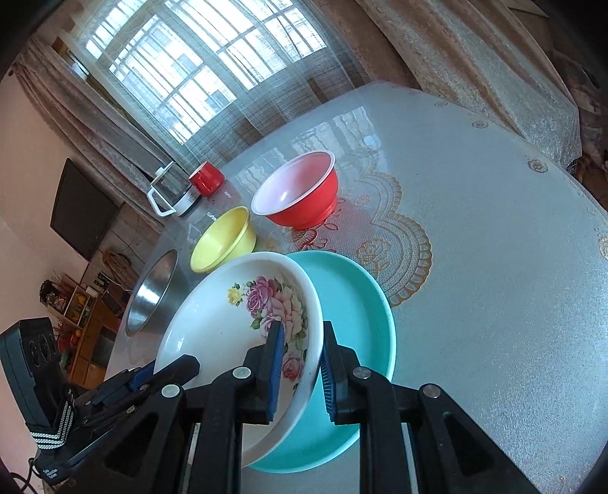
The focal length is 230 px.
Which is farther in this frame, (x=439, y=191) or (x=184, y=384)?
(x=439, y=191)

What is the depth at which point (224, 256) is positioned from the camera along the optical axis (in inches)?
10.60

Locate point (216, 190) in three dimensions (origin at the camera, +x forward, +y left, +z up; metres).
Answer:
(0.635, 0.245, 0.221)

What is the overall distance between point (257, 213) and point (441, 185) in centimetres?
20.2

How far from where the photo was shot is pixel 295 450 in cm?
12.5

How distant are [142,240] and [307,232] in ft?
5.71

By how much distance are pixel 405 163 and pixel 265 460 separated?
0.33 m

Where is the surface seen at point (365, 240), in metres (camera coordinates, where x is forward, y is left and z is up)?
(0.215, -0.063, 0.023)

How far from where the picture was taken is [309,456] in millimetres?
115

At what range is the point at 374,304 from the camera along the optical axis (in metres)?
0.16

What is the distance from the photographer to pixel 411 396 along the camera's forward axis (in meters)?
0.07

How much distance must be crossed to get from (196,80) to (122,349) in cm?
125.7

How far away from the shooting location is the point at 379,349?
140 millimetres

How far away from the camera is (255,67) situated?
0.73m

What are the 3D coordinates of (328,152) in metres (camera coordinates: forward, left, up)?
(0.249, -0.034, 0.131)

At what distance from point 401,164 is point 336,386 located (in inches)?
10.58

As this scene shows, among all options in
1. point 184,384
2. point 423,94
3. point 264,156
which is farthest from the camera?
point 264,156

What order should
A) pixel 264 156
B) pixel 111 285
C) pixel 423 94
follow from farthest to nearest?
pixel 111 285
pixel 264 156
pixel 423 94

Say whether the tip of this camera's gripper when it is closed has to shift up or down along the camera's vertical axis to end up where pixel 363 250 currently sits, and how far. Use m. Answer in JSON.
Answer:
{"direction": "up", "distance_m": 0.050}

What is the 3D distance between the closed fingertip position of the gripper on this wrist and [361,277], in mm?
73

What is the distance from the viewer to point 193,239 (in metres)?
0.50

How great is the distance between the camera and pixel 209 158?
1.01 meters

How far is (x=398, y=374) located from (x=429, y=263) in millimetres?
88

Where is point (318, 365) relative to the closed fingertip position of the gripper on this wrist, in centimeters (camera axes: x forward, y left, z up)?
(-3.6, -0.7, -0.7)

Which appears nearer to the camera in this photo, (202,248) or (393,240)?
(393,240)

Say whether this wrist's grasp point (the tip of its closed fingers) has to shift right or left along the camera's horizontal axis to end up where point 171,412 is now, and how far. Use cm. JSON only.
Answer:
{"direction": "left", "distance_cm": 4.0}

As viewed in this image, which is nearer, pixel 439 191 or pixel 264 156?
pixel 439 191
